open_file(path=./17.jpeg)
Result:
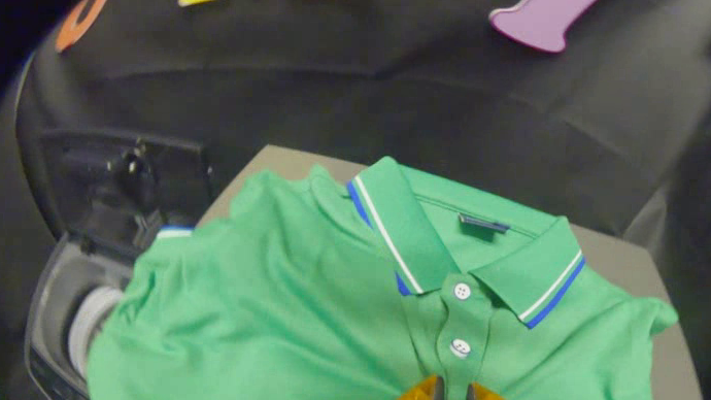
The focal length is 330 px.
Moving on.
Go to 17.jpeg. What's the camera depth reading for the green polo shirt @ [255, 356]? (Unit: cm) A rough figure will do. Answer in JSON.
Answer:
{"value_cm": 12}
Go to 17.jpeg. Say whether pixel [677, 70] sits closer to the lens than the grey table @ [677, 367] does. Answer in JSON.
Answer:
{"value": false}
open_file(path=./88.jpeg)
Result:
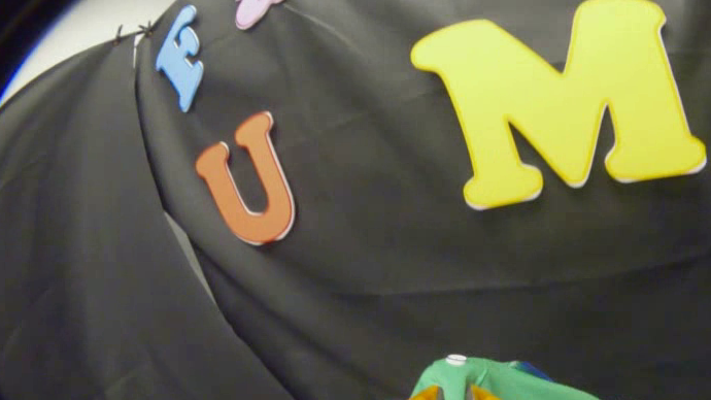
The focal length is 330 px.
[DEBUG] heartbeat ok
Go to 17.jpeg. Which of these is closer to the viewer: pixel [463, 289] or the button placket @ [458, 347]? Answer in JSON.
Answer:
{"value": "button placket @ [458, 347]"}
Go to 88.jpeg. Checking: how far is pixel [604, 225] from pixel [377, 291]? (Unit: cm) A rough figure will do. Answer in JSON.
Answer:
{"value_cm": 44}
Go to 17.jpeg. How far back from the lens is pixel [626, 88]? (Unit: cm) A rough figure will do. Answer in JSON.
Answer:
{"value_cm": 39}
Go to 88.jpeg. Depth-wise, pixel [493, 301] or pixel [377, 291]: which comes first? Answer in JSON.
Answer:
{"value": "pixel [493, 301]"}
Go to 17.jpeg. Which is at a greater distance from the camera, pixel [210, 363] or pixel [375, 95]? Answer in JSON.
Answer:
{"value": "pixel [375, 95]"}
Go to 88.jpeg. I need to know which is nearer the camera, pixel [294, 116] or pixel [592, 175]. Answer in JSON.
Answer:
{"value": "pixel [592, 175]"}
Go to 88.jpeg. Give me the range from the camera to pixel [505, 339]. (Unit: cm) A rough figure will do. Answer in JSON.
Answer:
{"value_cm": 53}
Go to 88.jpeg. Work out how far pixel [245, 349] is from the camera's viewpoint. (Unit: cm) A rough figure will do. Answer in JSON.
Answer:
{"value_cm": 84}
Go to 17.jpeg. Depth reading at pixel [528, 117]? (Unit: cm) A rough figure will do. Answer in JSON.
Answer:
{"value_cm": 52}
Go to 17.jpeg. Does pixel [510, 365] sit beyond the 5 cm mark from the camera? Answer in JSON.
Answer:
{"value": true}
